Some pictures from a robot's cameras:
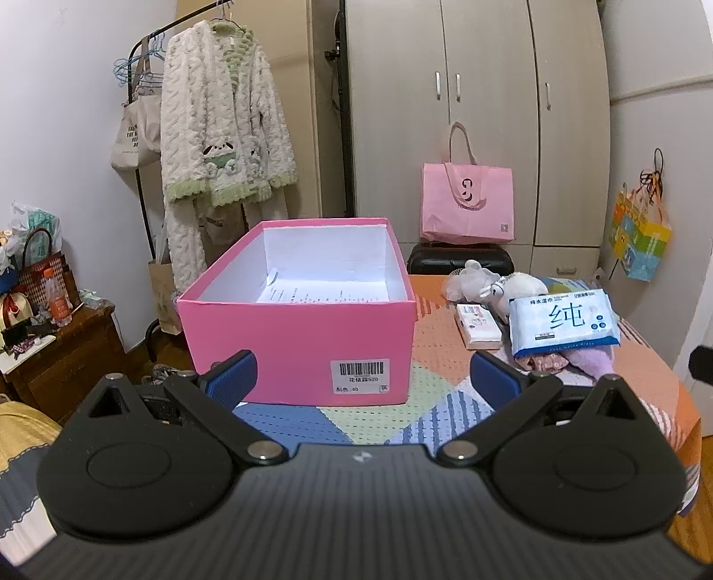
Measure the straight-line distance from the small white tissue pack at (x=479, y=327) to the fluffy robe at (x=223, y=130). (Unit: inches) 36.2 in.
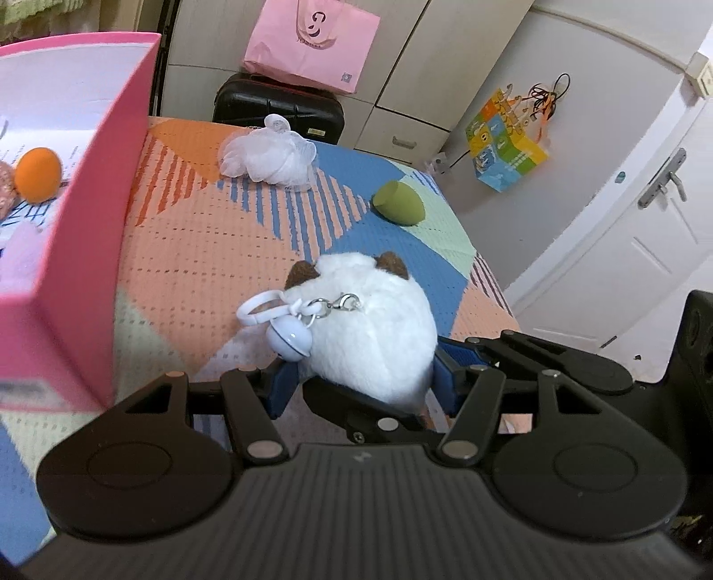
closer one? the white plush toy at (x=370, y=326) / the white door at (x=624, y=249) The white plush toy.
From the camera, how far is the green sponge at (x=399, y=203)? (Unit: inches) 12.4 in.
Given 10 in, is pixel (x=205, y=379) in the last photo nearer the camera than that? Yes.
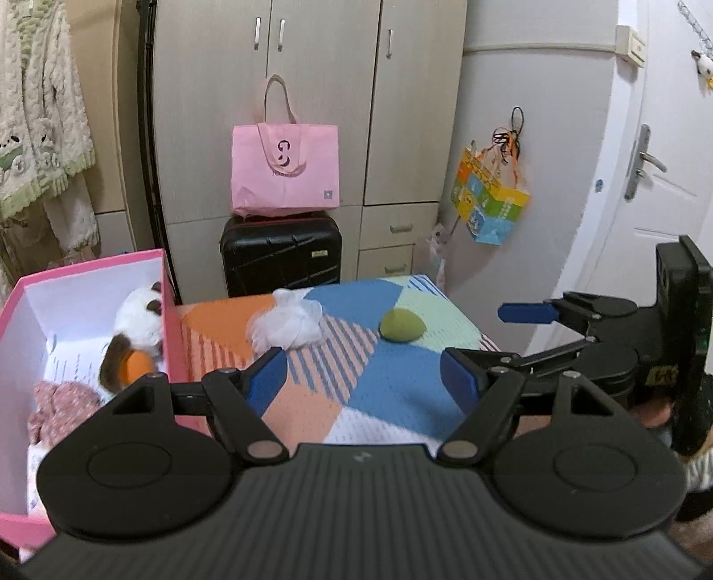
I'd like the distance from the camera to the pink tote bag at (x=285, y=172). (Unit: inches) 35.3 in.
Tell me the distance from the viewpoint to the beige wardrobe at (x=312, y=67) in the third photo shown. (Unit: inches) 33.9 in.
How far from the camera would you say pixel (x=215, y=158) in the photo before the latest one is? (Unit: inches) 11.4 in.
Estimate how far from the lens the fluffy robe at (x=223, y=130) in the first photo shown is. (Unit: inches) 35.3 in.
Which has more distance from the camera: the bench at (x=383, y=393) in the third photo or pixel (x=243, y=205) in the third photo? Pixel (x=243, y=205) in the third photo.
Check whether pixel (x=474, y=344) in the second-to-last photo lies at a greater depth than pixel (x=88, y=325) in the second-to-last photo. Yes.
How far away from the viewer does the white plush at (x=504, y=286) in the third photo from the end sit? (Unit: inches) 15.8 in.
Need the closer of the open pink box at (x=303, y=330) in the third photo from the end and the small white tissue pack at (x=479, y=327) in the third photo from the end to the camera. The open pink box.
